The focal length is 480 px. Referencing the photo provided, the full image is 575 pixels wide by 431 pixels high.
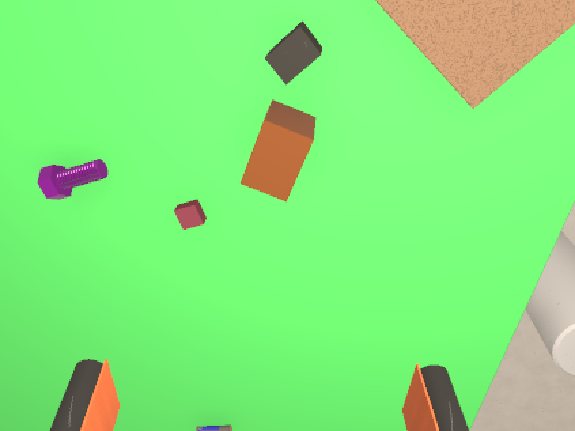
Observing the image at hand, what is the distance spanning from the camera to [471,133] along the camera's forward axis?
17.45 inches

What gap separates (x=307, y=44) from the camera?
380 millimetres

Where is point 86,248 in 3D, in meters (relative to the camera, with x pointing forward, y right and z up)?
(0.533, -0.228, -0.037)

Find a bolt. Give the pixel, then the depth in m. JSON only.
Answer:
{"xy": [65, 178], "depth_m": 0.467}

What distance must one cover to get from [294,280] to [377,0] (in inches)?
11.29

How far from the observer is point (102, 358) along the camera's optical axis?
0.612 m

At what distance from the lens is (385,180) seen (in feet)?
1.540

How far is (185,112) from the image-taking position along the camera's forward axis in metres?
0.453

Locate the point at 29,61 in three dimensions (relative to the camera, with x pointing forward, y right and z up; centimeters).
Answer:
(44.1, -23.9, 14.2)

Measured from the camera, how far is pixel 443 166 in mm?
459

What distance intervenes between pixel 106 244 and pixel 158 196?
92 millimetres

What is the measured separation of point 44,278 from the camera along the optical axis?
21.96 inches

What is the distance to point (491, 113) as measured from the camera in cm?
43.4

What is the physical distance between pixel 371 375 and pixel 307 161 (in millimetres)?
291

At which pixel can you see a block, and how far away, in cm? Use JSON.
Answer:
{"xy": [279, 151], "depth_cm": 39.5}

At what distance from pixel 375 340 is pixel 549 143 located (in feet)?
0.899
